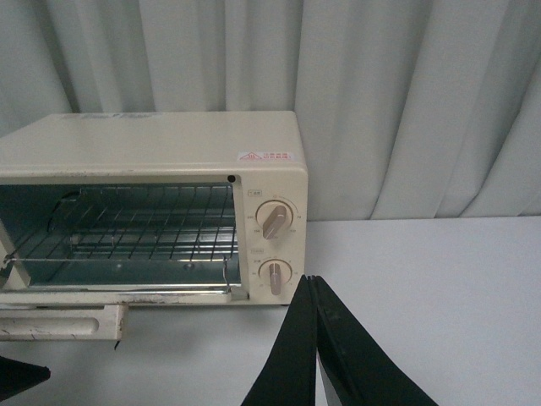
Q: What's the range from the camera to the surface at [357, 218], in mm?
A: Approximately 617mm.
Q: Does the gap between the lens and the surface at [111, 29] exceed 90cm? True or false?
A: false
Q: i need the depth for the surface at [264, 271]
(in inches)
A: The depth is 14.8in.
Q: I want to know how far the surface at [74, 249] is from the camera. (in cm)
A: Its depth is about 48.4cm.
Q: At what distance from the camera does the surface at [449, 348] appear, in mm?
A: Somewhere near 387mm.
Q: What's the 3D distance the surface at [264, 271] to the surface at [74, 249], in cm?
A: About 29.7cm, straight-line.
